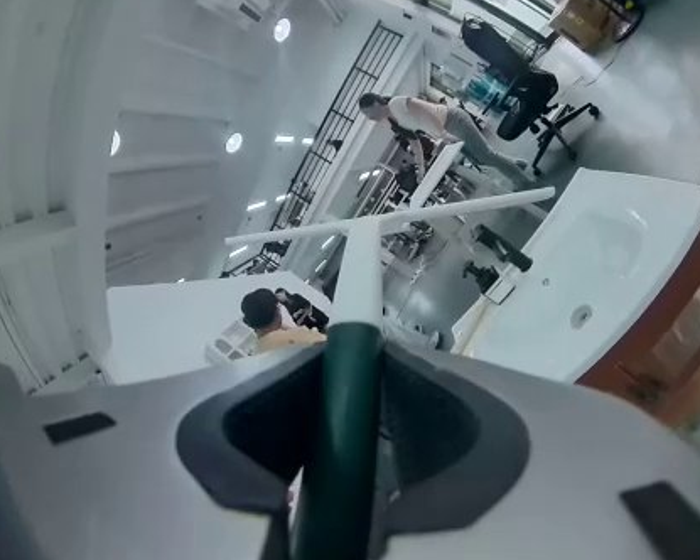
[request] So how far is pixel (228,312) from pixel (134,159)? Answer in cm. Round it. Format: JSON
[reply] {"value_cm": 319}
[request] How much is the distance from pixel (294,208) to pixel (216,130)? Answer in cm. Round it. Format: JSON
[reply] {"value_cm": 279}
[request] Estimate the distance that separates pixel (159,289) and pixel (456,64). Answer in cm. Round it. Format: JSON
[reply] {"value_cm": 714}
